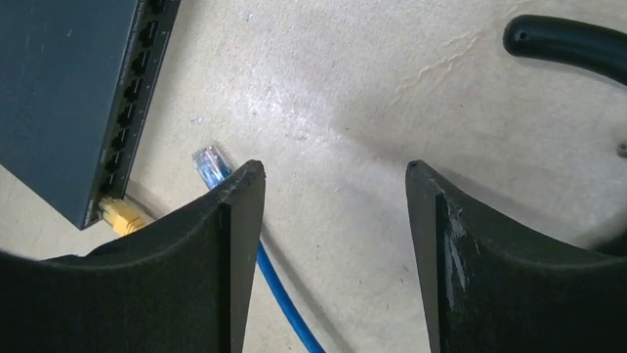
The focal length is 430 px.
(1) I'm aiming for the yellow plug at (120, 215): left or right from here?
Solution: left
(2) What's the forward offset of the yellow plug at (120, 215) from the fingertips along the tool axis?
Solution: 3.2 centimetres
